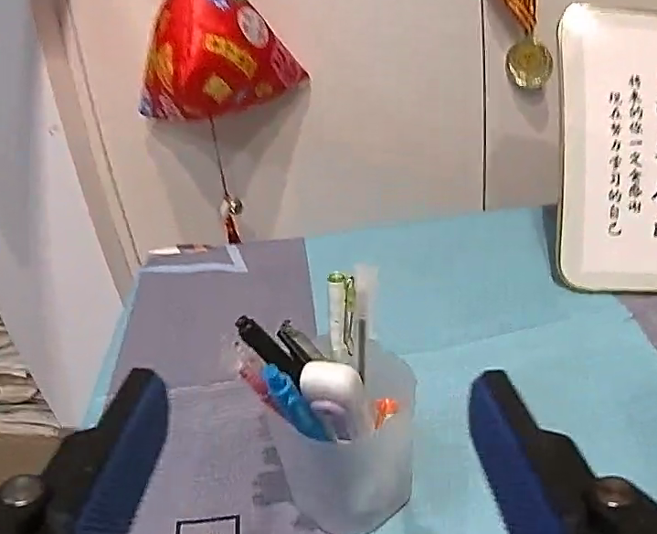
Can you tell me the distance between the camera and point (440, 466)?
0.32m

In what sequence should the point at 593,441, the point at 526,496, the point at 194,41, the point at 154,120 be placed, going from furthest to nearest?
1. the point at 154,120
2. the point at 194,41
3. the point at 593,441
4. the point at 526,496

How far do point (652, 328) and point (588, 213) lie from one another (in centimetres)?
10.9

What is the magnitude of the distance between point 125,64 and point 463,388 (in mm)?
560

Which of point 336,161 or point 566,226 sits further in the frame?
point 336,161

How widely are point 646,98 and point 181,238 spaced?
630mm

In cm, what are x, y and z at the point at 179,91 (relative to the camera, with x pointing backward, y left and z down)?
(-51.7, 14.6, -17.0)

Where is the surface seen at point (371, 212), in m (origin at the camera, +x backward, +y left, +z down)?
(-0.782, -0.060, -0.076)

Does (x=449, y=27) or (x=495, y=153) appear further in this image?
(x=495, y=153)

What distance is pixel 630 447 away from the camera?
30.7cm

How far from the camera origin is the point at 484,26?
637 millimetres

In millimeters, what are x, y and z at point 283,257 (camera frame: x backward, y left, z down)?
(-534, 43, -9)

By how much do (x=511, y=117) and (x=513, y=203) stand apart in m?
0.13

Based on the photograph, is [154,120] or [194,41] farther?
[154,120]

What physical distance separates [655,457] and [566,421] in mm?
67

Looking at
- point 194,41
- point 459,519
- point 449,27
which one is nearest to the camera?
point 459,519

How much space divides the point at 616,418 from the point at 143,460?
1.084 ft

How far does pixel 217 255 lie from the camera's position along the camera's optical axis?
55.1 centimetres

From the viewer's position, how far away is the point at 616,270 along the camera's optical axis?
427 millimetres

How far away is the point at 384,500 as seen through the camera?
28.2 centimetres

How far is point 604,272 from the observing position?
1.412ft

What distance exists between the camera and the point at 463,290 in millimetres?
463

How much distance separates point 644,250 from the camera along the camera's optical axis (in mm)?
418
